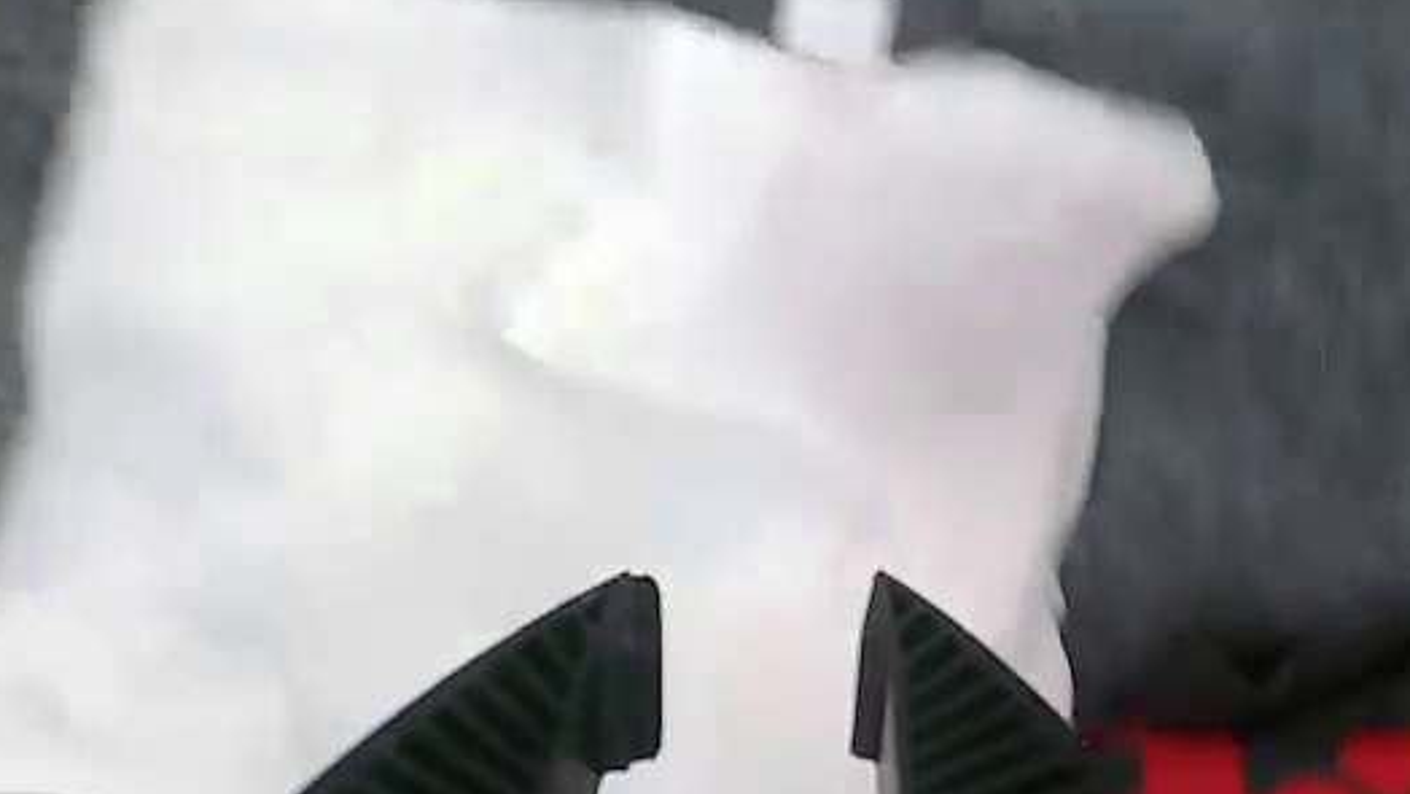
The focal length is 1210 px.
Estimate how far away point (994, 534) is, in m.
0.215
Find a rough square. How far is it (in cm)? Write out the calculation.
Location: (531, 364)
Edge pixels: (22, 323), (1079, 499)
Apparent span = sqrt((1079 - 22)^2 + (499 - 323)^2) = 1072 px
Actual span ≈ 17.7 cm
Distance = focal length * actual span / apparent span = 1210 * 17.7 / 1072 = 20.0 cm
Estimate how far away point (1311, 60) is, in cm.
20.1
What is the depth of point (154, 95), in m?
0.187
